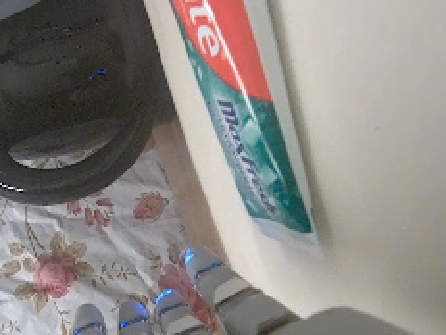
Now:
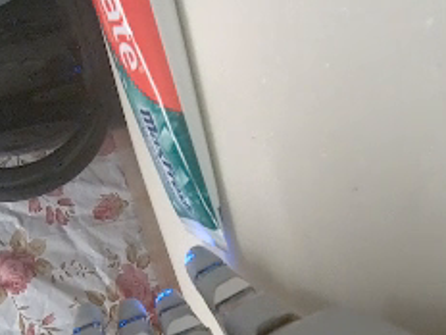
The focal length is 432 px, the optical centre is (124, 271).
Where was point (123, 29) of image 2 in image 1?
[203, 10]
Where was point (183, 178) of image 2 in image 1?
[269, 175]
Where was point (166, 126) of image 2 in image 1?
[250, 118]
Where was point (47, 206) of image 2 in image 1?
[85, 207]
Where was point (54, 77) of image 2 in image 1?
[98, 74]
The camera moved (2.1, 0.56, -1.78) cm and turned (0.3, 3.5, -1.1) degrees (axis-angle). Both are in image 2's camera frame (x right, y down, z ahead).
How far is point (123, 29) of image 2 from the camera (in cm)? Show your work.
Match in image 1: (203, 10)
Lens distortion: small, but non-square pixels can throw off triangulation
Depth ≈ 17.8 cm
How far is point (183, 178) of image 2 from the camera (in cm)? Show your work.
Match in image 1: (269, 175)
Lens distortion: small, but non-square pixels can throw off triangulation
Depth ≈ 19.2 cm
